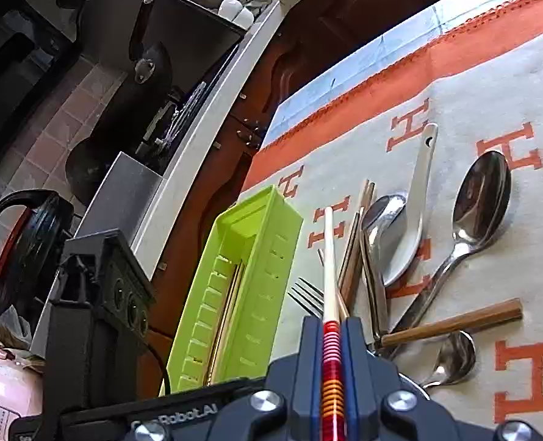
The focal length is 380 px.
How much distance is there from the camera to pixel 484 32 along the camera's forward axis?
0.953ft

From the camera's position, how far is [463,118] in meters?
0.262

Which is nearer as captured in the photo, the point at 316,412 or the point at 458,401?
the point at 316,412

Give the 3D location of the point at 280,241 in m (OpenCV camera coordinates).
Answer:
(0.009, 0.020, 0.352)

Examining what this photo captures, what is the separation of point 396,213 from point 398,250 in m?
0.029

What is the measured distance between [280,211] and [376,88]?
0.607 ft

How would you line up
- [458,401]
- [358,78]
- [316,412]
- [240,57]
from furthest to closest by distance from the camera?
1. [240,57]
2. [358,78]
3. [458,401]
4. [316,412]

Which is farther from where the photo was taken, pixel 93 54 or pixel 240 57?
pixel 93 54

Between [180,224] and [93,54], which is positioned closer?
[180,224]

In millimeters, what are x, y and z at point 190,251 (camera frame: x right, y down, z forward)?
(-129, 48, 582)

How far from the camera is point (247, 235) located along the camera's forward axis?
45.3 centimetres

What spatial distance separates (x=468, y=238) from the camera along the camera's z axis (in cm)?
19.7

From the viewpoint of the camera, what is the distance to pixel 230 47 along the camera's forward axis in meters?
0.927

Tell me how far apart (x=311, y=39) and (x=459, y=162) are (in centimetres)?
78.4

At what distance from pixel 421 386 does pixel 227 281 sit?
280 mm

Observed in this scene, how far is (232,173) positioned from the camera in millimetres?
666

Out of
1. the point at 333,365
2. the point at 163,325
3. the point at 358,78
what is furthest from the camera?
the point at 163,325

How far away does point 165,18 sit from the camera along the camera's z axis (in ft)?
2.750

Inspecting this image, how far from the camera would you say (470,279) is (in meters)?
0.193

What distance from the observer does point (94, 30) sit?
0.929m

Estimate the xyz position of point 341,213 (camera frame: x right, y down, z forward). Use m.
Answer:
(0.063, -0.006, 0.333)

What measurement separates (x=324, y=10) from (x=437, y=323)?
878mm

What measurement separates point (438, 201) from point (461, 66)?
15.2cm
